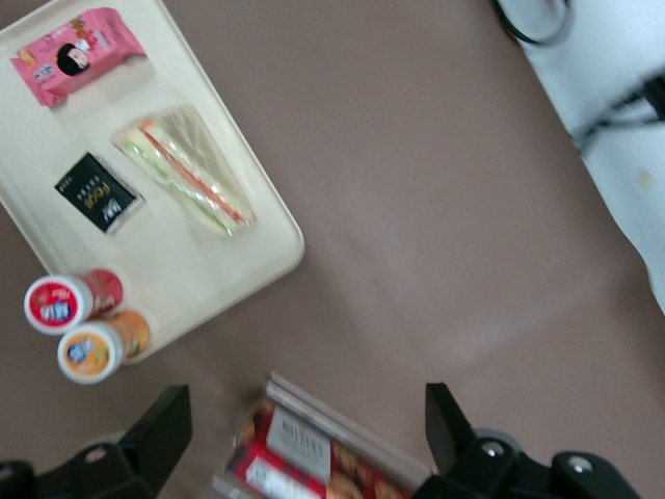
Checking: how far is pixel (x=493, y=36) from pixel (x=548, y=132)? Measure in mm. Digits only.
128
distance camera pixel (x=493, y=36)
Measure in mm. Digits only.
457
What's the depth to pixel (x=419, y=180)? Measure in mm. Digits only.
464
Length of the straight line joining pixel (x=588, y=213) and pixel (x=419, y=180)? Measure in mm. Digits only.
209
